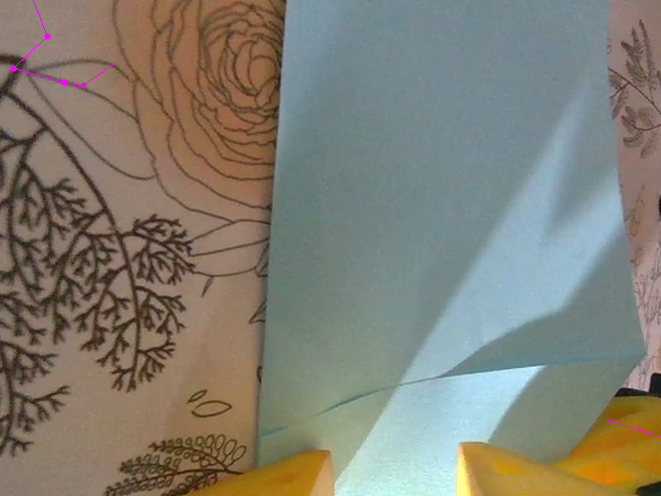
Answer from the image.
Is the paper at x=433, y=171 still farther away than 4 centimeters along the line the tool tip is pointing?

No.

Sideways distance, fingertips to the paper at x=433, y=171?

Something like 0.7 centimeters to the right.

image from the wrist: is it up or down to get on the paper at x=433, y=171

Up, in the image.

